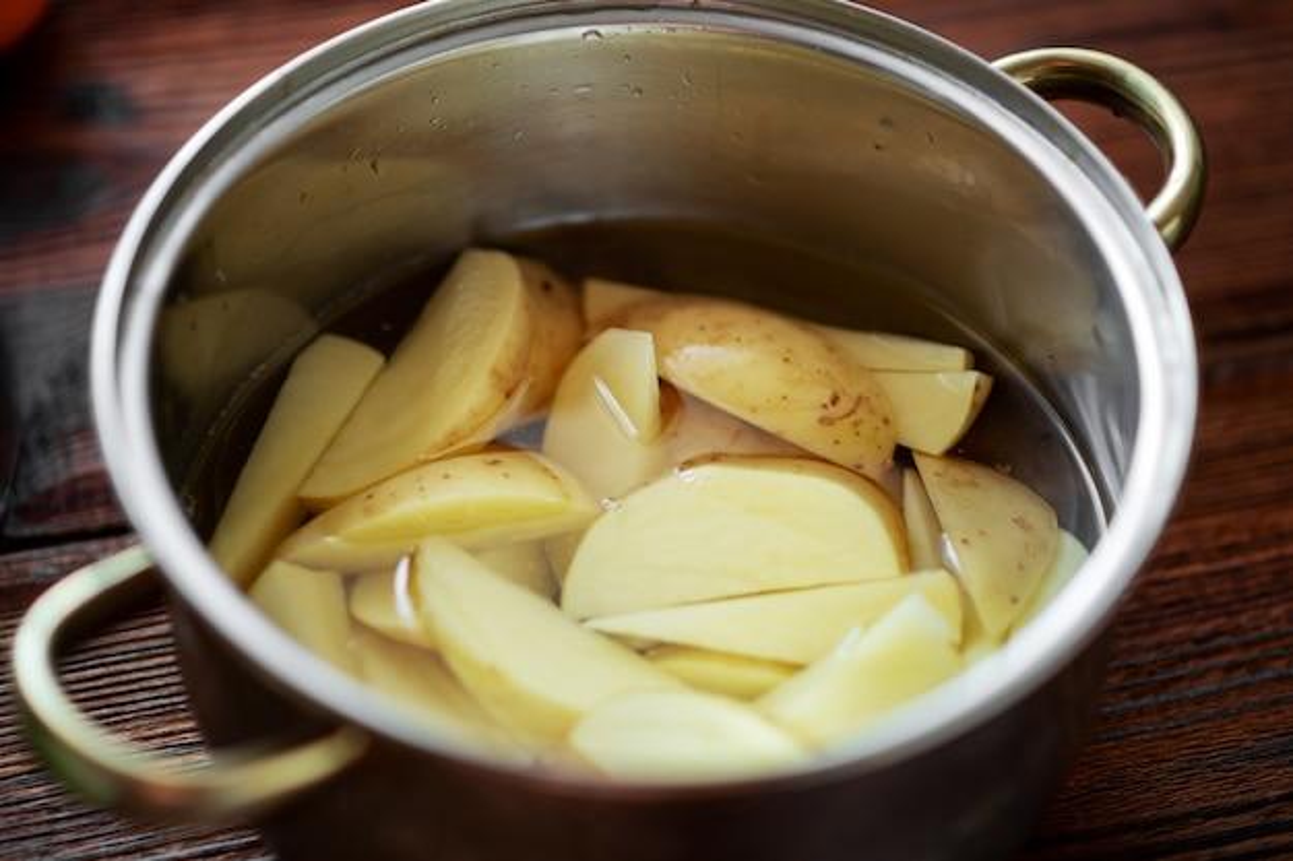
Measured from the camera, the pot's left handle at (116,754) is 0.416 m away.
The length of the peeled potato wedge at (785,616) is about 0.070 m.
